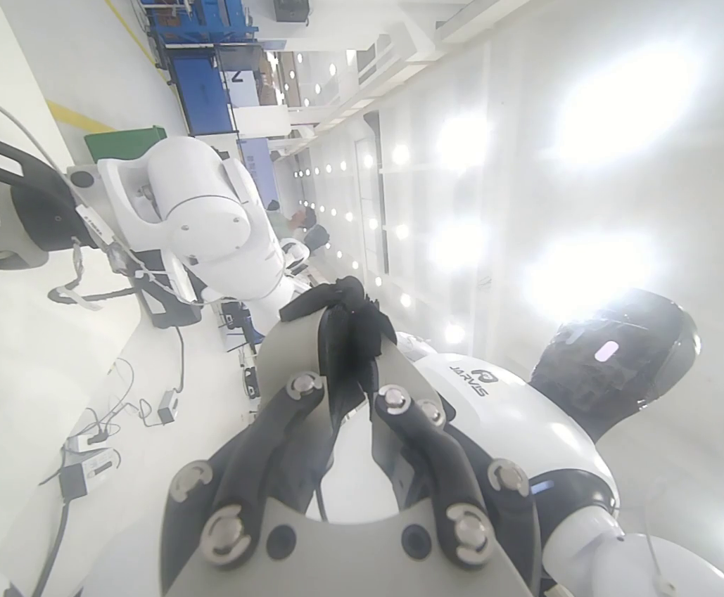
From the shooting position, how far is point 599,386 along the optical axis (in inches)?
18.31

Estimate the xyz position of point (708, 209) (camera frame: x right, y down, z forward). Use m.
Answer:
(3.316, -0.831, 3.133)

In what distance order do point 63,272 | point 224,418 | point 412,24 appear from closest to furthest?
1. point 63,272
2. point 224,418
3. point 412,24

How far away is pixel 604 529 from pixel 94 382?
70.8 centimetres

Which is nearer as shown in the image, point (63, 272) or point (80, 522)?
point (63, 272)

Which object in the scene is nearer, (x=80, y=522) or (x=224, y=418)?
(x=80, y=522)

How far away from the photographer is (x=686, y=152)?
126.59 inches

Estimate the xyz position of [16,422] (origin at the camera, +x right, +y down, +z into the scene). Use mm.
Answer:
(-386, 140, 336)

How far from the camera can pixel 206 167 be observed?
0.998 feet

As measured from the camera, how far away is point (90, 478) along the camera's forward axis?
4.211 feet

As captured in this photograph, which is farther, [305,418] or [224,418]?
[224,418]

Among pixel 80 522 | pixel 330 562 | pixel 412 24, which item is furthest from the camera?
pixel 412 24

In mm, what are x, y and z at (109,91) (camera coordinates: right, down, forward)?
(-2235, -1808, 2864)

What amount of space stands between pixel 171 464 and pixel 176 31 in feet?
18.622

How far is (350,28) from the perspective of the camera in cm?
514.3

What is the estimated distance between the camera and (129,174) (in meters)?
0.282

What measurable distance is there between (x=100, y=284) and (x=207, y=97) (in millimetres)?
5871

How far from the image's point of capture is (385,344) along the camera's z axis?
11.7 cm

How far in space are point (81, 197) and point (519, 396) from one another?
0.502 metres

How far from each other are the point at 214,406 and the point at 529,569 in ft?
12.676

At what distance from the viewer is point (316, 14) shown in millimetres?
4974

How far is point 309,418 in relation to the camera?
8.5 cm

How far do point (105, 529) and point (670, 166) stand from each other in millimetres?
5276
